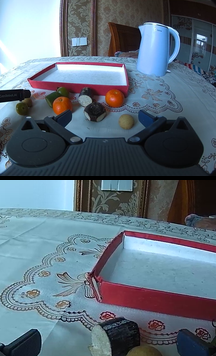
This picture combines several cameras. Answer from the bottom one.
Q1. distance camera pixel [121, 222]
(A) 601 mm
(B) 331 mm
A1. (A)

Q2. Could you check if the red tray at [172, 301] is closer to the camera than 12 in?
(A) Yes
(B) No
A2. (A)

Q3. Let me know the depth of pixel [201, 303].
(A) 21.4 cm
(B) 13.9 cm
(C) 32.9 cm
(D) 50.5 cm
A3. (A)

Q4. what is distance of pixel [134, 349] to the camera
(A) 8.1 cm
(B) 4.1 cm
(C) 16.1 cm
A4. (C)

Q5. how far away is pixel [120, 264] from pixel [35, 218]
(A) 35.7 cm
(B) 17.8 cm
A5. (A)

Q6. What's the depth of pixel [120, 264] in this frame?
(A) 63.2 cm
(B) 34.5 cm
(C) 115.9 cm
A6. (B)

